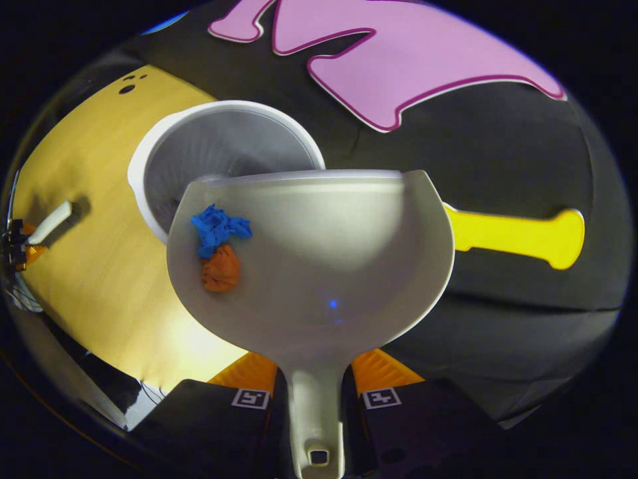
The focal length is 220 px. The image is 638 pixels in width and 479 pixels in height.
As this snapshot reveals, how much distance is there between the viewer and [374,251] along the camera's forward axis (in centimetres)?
17.0

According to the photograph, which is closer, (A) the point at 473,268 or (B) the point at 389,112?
(B) the point at 389,112

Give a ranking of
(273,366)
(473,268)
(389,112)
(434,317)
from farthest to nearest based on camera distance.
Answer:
1. (434,317)
2. (473,268)
3. (389,112)
4. (273,366)

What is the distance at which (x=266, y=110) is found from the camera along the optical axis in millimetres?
233

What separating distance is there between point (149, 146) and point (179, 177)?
0.092m

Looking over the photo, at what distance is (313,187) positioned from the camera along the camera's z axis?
177mm

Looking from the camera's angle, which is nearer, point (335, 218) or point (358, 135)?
point (335, 218)

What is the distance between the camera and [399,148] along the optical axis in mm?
258

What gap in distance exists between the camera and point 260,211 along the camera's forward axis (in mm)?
180

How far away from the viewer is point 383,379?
0.080 m

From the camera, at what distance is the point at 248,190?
0.587ft

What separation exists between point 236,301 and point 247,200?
9.9 cm

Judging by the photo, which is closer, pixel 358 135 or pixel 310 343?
pixel 310 343

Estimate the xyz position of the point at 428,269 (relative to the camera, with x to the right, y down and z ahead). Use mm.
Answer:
(81, 25, 141)

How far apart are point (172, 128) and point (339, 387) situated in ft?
1.014

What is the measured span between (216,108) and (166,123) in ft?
0.226

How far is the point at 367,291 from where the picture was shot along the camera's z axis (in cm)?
15.8

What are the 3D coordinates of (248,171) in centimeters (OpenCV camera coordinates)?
(-11.5, -12.7, 32.2)

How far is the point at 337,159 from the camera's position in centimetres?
36.9

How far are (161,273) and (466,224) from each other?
1.990 ft

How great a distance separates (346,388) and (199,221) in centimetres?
17.1

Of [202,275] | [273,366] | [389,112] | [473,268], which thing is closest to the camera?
[273,366]

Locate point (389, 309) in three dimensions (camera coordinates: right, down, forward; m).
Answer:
(0.051, 0.057, 0.140)
